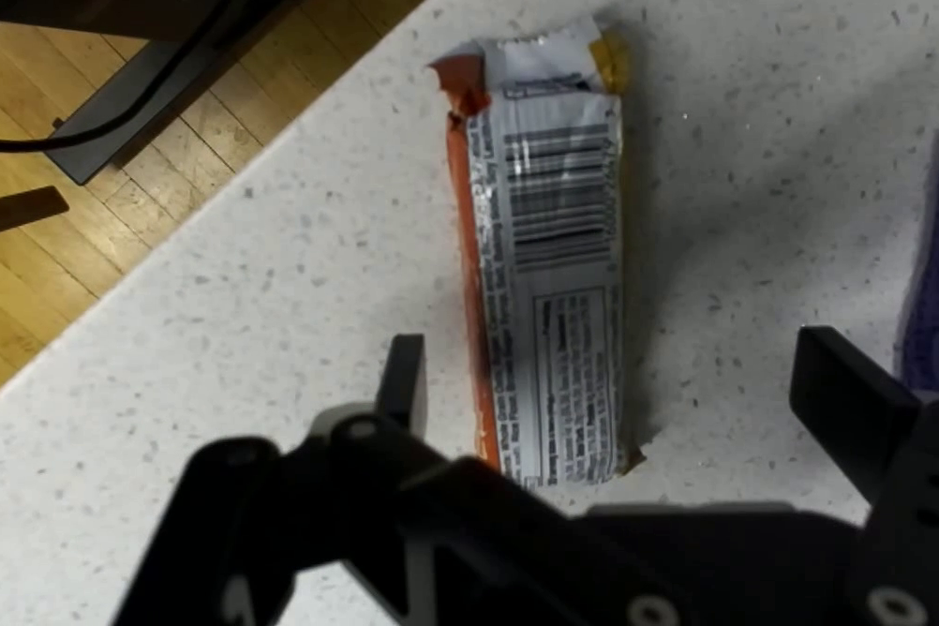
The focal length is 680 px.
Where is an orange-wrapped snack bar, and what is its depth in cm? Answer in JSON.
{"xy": [535, 88], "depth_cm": 15.3}
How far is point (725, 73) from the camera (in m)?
0.176
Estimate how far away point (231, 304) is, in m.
0.181
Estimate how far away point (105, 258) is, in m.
1.045
